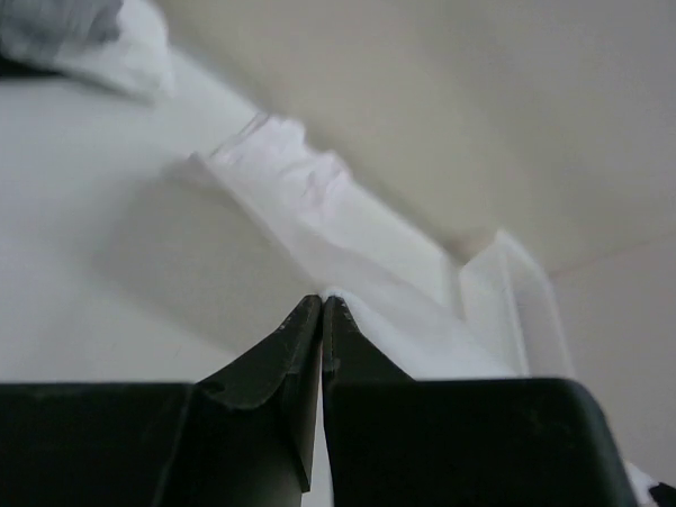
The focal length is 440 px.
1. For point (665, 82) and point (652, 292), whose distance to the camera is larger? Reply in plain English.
Point (652, 292) is farther.
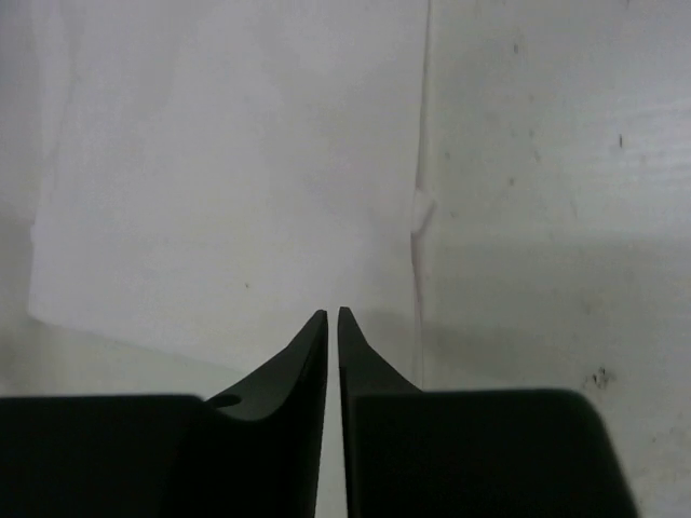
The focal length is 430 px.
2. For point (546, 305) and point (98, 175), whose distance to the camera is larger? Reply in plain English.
Point (98, 175) is farther.
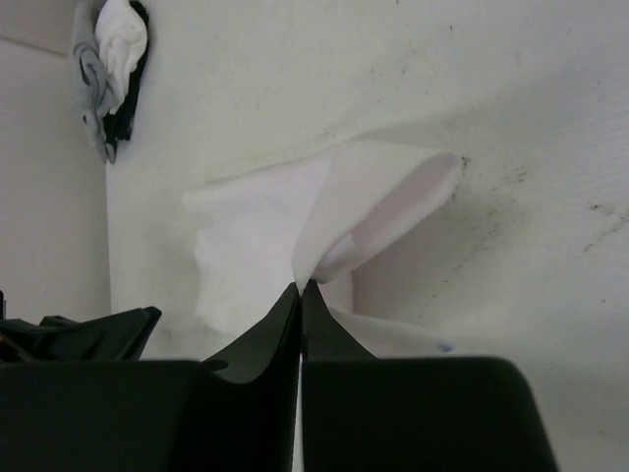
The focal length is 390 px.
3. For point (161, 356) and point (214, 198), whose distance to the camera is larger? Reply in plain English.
Point (161, 356) is farther.
